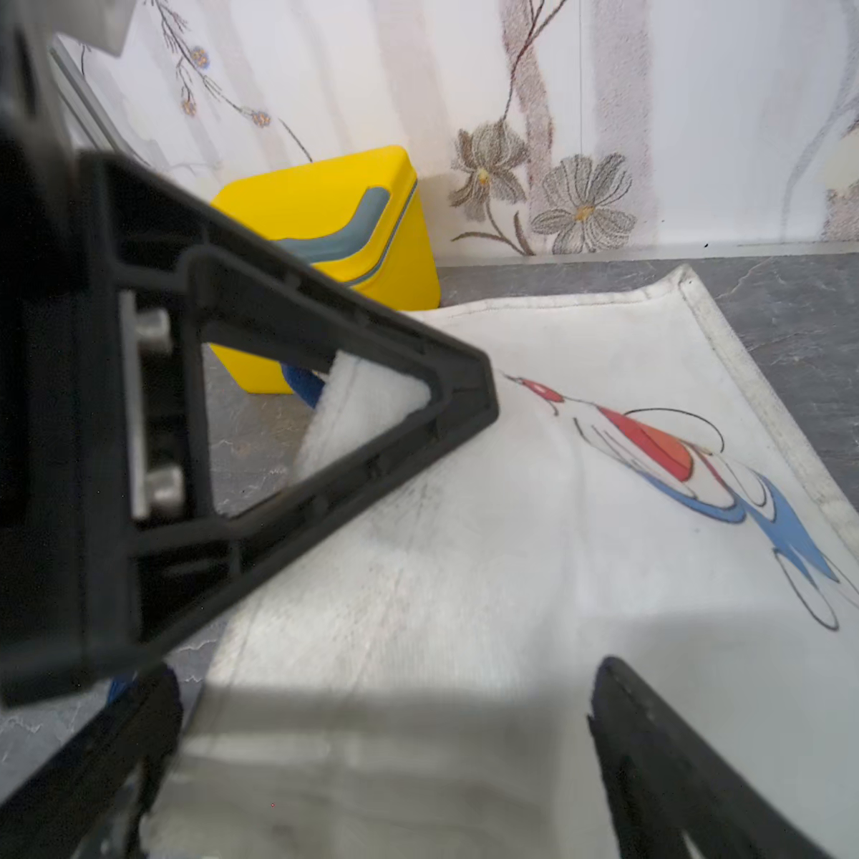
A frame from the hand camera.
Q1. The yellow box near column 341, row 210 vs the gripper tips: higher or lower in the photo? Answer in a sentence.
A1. The yellow box near column 341, row 210 is higher in the photo.

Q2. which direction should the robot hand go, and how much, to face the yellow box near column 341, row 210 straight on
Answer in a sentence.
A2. Go 3.1 centimetres left and 5.5 centimetres up.

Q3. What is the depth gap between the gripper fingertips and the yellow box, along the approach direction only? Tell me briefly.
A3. Something like 34.6 centimetres.

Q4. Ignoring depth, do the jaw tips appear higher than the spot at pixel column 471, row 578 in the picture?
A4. No.

